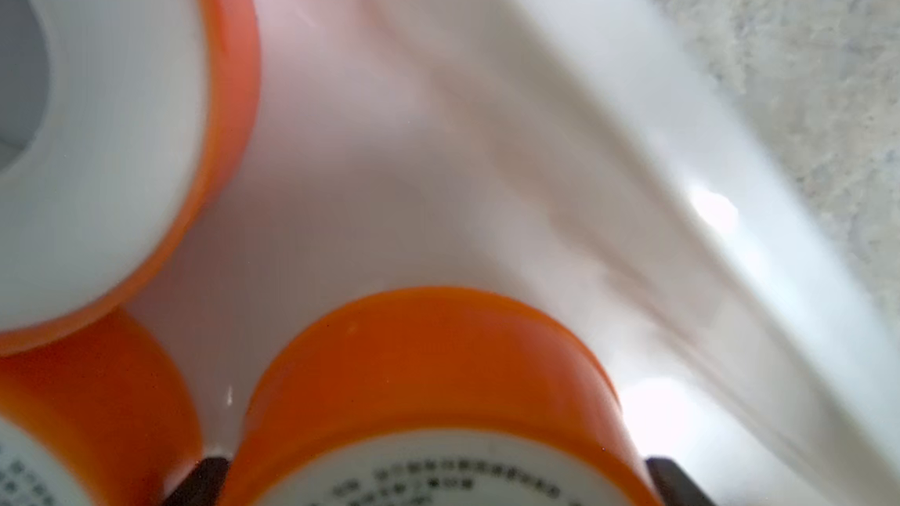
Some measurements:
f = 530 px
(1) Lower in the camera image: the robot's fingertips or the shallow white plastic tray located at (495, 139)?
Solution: The robot's fingertips
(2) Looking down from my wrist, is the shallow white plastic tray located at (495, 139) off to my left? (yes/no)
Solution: No
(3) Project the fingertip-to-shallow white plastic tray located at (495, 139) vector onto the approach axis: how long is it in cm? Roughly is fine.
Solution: 3 cm
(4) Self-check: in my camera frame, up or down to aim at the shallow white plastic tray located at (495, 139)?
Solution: Up
